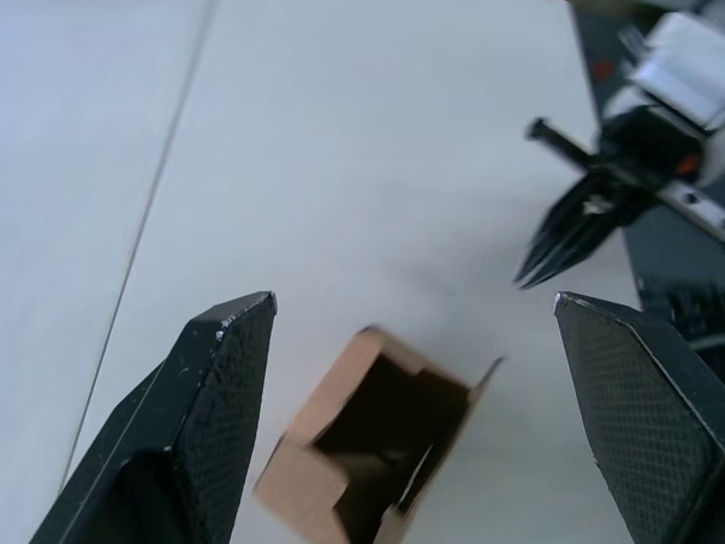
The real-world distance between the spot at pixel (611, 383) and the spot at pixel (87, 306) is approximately 0.30 m.
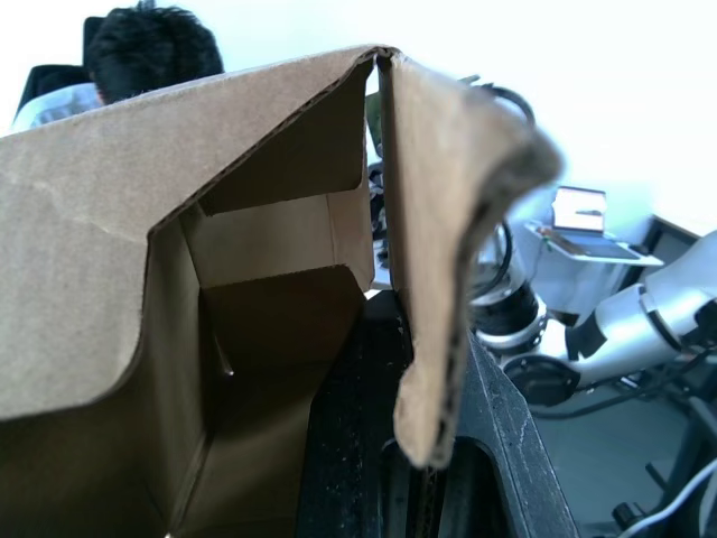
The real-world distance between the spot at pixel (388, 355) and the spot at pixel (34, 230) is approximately 0.05 m.
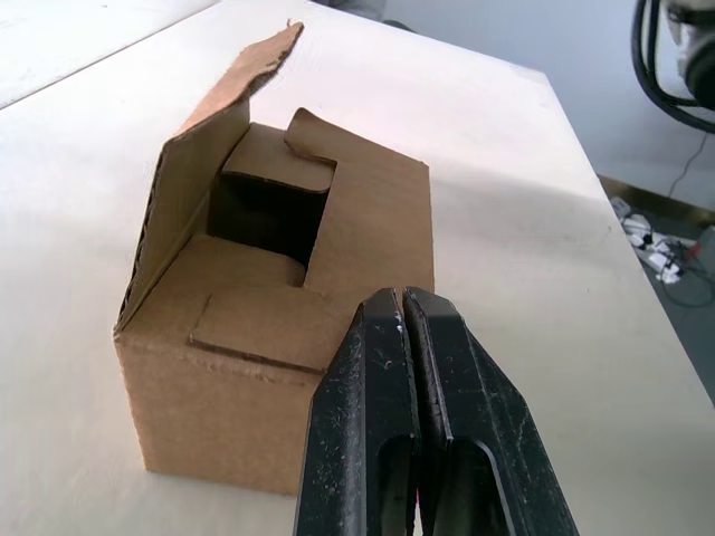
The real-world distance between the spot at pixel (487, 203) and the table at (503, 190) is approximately 0.03 m.
